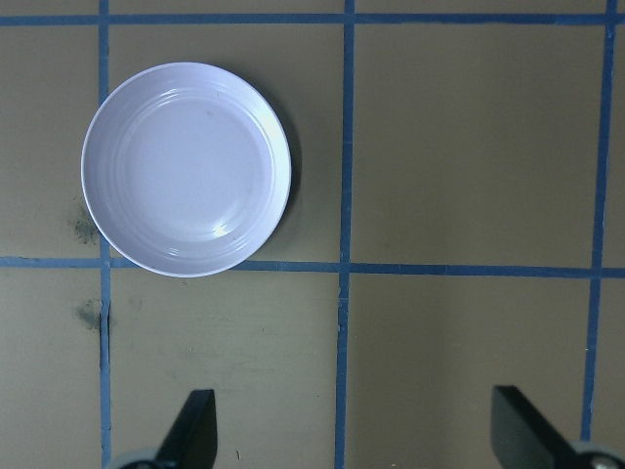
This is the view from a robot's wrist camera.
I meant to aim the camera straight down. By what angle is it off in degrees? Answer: 5°
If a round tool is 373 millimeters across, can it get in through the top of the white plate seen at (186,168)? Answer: No
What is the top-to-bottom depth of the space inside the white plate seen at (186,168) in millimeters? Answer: 23 millimeters
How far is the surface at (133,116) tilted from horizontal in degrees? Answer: 30°
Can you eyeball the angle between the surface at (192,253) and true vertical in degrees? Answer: 62°
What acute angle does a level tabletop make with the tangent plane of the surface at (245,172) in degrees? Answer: 1°
